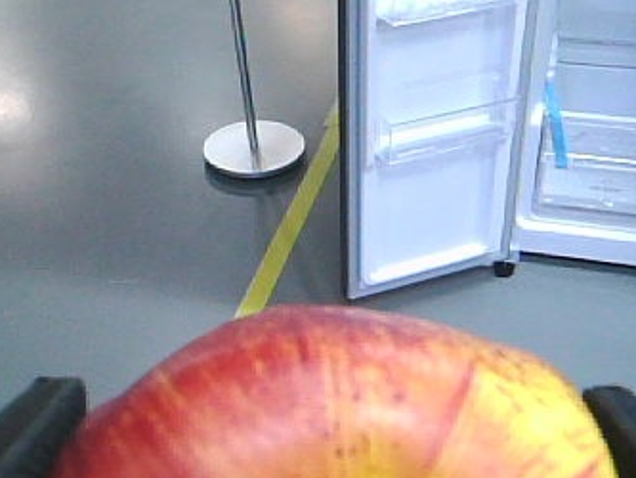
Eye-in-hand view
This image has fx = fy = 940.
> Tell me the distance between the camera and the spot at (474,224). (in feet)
6.4 feet
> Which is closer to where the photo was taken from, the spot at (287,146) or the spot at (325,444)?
the spot at (325,444)
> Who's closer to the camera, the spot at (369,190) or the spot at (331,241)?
the spot at (369,190)
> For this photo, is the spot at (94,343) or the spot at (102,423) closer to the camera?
the spot at (102,423)
